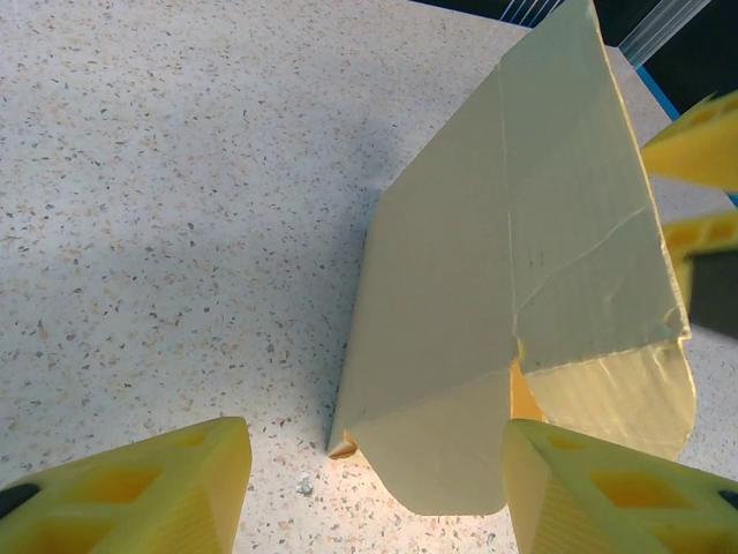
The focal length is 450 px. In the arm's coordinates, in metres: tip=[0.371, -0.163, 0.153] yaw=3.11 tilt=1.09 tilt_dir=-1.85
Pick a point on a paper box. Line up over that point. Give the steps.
Paper box: pixel (516, 251)
Where the gripper would land: (245, 503)
Gap right in the picture: about 0.048 m
Gap up in the picture: about 0.062 m
Picture right, in the arm's axes = (cos(yaw), sin(yaw)) = (cos(3.11), sin(3.11)) = (-1.000, 0.032)
Picture up, in the arm's axes = (-sin(yaw), cos(yaw)) = (-0.032, -1.000)
Move = gap right * picture right + gap up * picture up = 0.048 * (-1.000, 0.032) + 0.062 * (-0.032, -1.000) = (-0.050, -0.060) m
New position = tip + move = (0.371, -0.163) + (-0.050, -0.060) = (0.321, -0.223) m
Length of the move = sqrt((-0.050)^2 + (-0.060)^2) = 0.078 m
Lined up before the move (within 0.02 m)? 0.078 >= 0.02, so no
